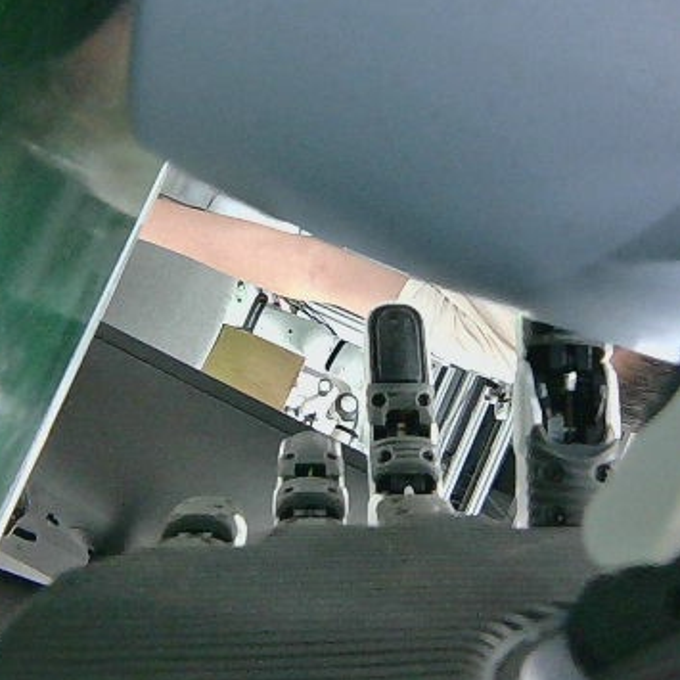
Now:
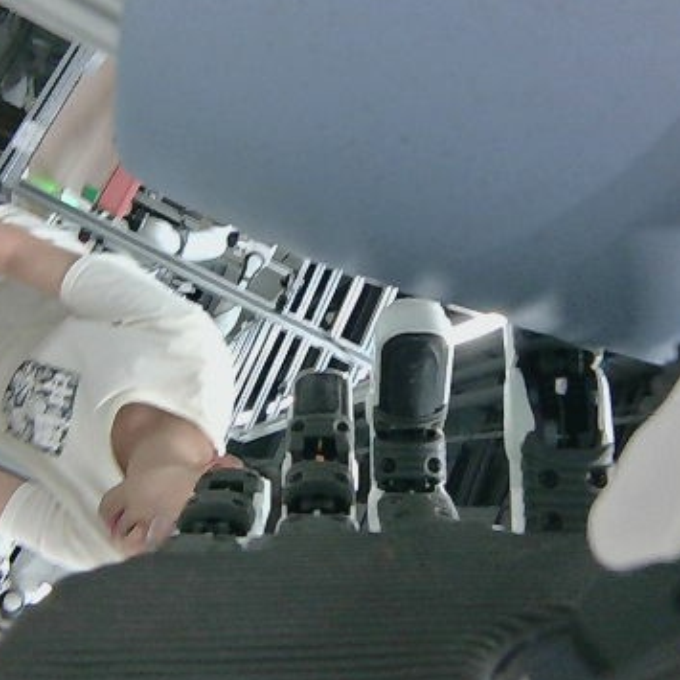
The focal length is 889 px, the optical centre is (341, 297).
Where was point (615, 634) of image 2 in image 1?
on the gripper
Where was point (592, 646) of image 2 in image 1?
on the gripper
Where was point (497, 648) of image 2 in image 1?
on the gripper
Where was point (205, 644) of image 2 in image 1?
on the gripper
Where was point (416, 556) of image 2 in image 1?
on the gripper
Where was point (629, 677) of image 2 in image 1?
on the gripper
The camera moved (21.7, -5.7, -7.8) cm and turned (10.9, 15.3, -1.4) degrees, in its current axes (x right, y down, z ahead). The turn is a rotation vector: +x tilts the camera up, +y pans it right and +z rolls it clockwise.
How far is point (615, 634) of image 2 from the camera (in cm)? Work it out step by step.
In image 1: it moves with the camera, so can't triangulate
Estimated depth ~ 8.3 cm
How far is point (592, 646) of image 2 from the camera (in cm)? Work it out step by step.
In image 1: it moves with the camera, so can't triangulate
Estimated depth ~ 8.4 cm
